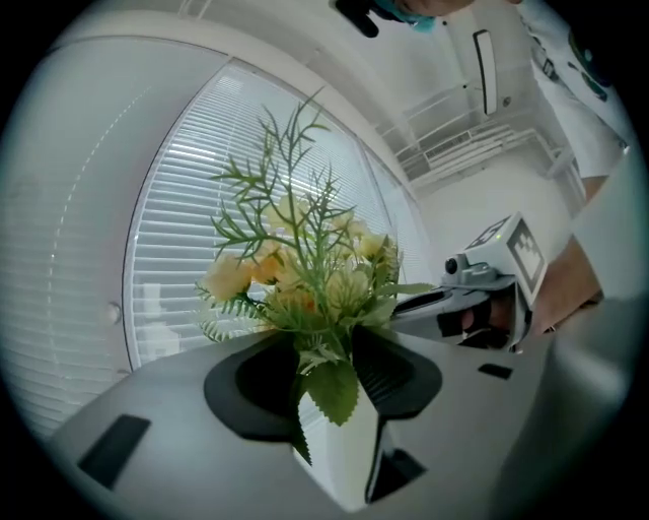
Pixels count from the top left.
Prompt: Determine whether point x=431, y=176 is positioned at a distance of less than 100 cm from the camera.
Response: no

Prompt: In this picture, how far from the camera is point x=185, y=226?
Response: 23.0 cm

Prompt: If you measured from the camera, how much farther would point x=413, y=149 be than point x=405, y=279?
Response: 147.6 cm

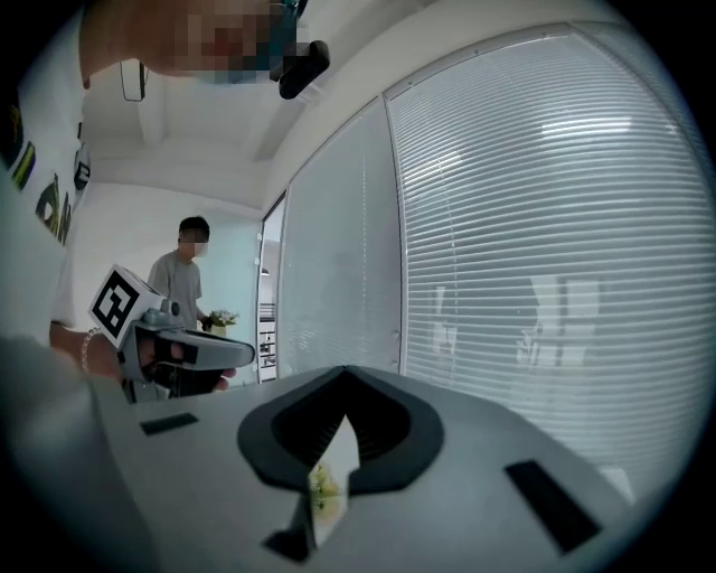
Prompt: Determine whether point x=299, y=181 is positioned at a distance of less than 70 cm from the camera.
Response: no

Prompt: In this picture, how far from the camera is point x=503, y=328?
Response: 32.8 cm

Prompt: If you measured from the camera, how much farther would point x=236, y=166 be than point x=336, y=237?
Response: 110.7 cm

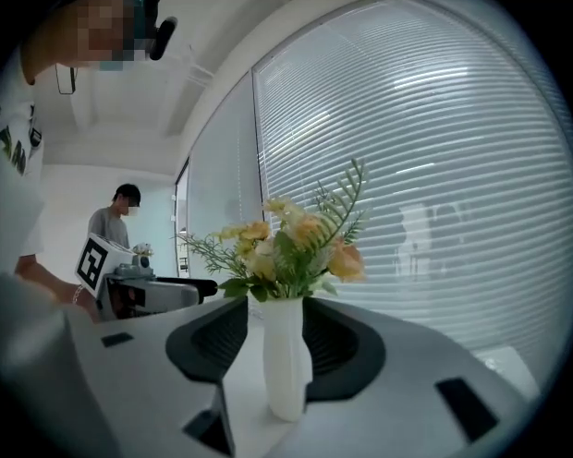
Prompt: Determine whether point x=383, y=232 is positioned at a distance of less than 40 cm from the camera.
Response: yes

Prompt: In this picture, how far from the camera is point x=198, y=236?
Response: 103.7 cm

